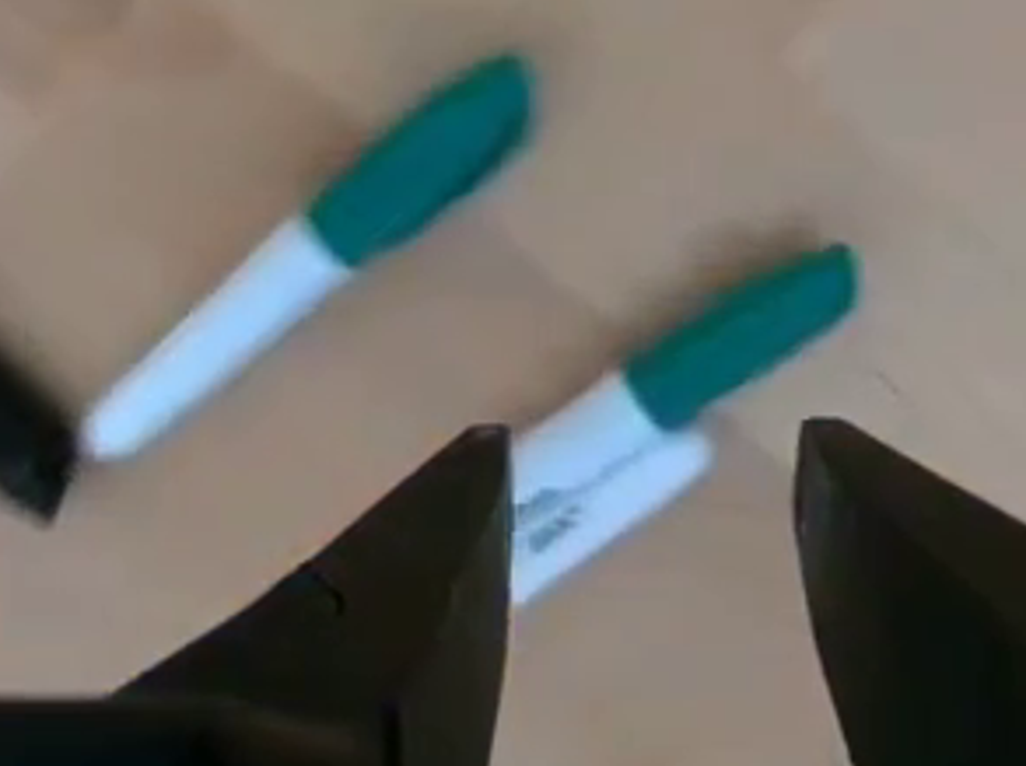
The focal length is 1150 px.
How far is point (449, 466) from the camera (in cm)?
9.2
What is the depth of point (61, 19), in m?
0.164
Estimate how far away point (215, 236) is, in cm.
17.6
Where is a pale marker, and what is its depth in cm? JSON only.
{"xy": [432, 159], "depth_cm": 16.1}
